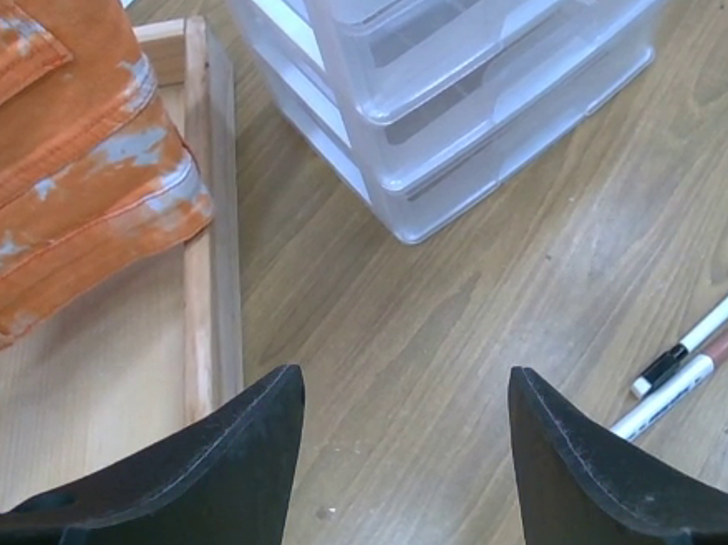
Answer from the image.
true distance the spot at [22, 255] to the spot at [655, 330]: 36.4 centimeters
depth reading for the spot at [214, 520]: 9.3 centimeters
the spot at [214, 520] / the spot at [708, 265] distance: 38.8 centimeters
